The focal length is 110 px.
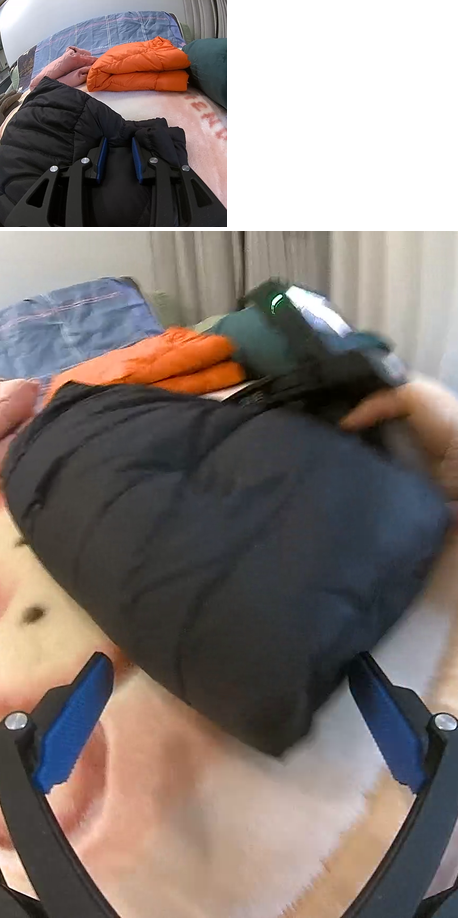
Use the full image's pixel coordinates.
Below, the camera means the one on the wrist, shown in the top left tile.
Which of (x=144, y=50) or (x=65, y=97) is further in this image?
(x=144, y=50)

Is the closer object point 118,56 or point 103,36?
point 118,56

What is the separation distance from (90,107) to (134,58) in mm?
130

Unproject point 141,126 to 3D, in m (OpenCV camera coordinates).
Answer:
(0.032, 0.015, 0.122)

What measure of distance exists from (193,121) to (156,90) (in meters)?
0.100

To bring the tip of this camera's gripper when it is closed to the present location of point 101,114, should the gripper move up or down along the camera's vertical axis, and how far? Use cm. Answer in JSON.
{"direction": "up", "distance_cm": 3.7}

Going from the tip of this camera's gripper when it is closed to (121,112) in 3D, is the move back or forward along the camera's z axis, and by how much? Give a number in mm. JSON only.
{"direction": "forward", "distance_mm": 54}

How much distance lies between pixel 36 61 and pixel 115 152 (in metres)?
1.308

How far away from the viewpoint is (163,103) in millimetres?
176

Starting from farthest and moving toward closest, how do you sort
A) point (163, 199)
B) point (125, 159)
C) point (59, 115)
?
point (59, 115) > point (125, 159) > point (163, 199)

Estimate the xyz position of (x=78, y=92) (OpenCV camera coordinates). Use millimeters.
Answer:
(-52, -32, 151)

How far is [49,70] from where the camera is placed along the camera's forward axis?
11.23 inches

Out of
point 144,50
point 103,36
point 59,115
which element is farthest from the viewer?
point 103,36

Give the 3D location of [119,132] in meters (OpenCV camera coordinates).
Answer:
(0.007, 0.022, 0.121)

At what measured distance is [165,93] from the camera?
0.195 meters

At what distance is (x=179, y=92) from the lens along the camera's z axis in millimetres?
187

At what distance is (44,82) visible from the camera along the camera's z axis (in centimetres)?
16.0

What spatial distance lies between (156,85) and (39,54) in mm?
1267

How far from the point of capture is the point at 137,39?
0.751m

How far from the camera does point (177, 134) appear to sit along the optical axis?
0.314ft

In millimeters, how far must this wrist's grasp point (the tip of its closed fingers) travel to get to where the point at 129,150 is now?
18

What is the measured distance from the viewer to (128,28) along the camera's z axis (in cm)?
73.8

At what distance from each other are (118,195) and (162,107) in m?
0.149

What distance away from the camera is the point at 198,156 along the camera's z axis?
0.093 m

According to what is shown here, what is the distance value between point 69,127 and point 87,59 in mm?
291

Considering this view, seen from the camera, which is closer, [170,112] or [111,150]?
[111,150]

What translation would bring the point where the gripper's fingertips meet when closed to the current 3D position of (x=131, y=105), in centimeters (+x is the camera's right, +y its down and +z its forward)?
(2.2, -5.1, 6.1)
